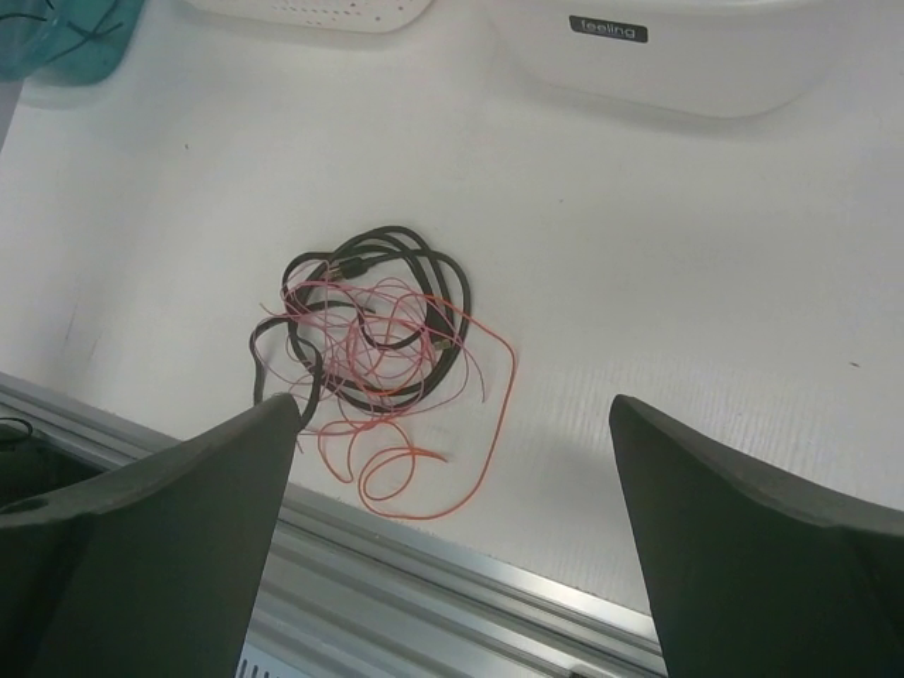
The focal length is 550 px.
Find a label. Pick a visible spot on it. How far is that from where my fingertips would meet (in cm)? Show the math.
Where the fingertips would meet: at (448, 411), depth ≈ 14.9 cm
Label: at (595, 27), depth ≈ 31.1 cm
Forward = object depth - fingertip depth = 31.1 - 14.9 = 16.2 cm
Right of the fingertips ≈ 8.2 cm
Down from the fingertips ≈ -19.9 cm
Straight-line distance = √(forward² + right² + down²) = √(16.2² + 8.2² + (-19.9)²) = 26.9 cm
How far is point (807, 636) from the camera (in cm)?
6.8
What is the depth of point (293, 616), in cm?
42.3
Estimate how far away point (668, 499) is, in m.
0.109
